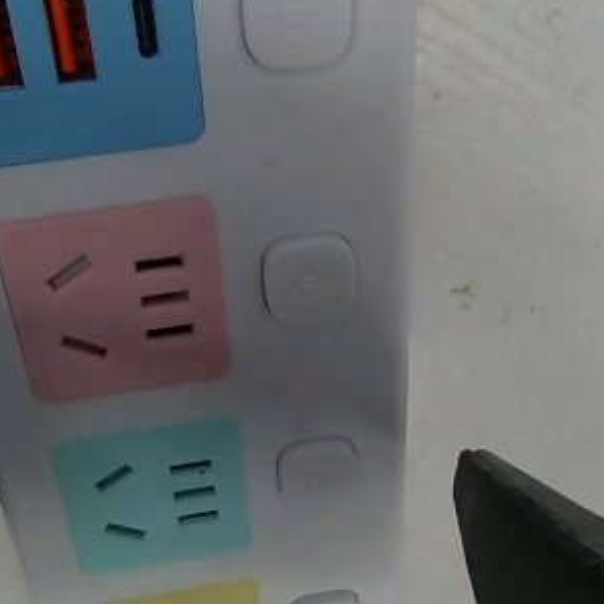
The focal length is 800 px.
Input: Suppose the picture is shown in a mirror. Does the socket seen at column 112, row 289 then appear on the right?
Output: Yes
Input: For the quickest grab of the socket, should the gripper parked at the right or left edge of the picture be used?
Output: Left
